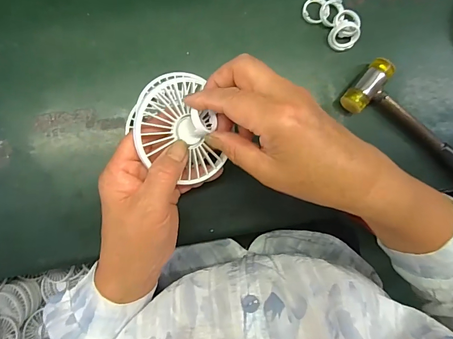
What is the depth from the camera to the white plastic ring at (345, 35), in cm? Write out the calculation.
Edges: (327, 35), (360, 35)
Real span across the line of sight ~ 3.4 cm
Span in the image = 360 - 327 = 33 px
Focal length ~ 330 px
Depth = focal length * real span / span in the image = 330 * 3.4 / 33 = 34.0 cm
